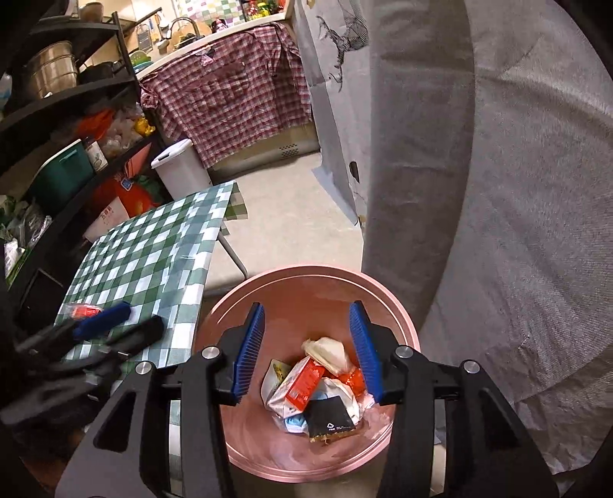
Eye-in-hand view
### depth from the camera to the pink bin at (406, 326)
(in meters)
approx. 0.211 m

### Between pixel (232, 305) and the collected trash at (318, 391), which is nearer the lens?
pixel (232, 305)

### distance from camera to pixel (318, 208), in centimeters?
approx. 87.7 cm

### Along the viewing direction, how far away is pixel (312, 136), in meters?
approx. 1.192 m

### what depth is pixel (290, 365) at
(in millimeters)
approx. 396 mm

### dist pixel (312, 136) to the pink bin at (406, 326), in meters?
approx. 1.210 m

